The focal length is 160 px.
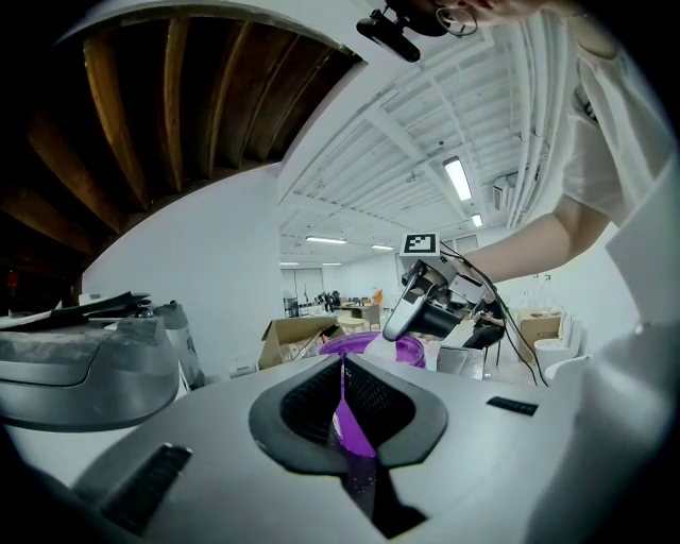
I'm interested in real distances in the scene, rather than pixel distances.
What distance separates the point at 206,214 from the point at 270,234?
64.5 cm

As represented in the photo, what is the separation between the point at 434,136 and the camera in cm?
134.8

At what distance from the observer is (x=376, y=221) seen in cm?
369.0

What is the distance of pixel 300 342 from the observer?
41.47 inches

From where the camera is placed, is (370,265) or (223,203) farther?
(370,265)

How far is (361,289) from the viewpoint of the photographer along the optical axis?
16.459 ft

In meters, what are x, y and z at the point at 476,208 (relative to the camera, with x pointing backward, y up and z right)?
(-3.117, 1.561, 3.311)

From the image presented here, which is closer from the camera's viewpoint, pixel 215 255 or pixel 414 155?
pixel 215 255

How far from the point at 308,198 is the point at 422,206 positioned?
238.8 centimetres

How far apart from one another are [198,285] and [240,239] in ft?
1.78

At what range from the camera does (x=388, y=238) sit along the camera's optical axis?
15.225ft

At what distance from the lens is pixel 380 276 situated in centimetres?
495.2

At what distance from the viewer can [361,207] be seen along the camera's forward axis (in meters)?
3.13

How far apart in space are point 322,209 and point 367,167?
111.4 cm

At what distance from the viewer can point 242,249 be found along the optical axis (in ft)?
4.39

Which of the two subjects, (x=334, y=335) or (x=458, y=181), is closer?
(x=334, y=335)

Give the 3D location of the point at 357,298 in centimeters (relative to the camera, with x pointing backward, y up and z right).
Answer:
(-501.0, -82.1, 49.9)

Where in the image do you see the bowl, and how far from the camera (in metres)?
(355, 341), 0.311 metres
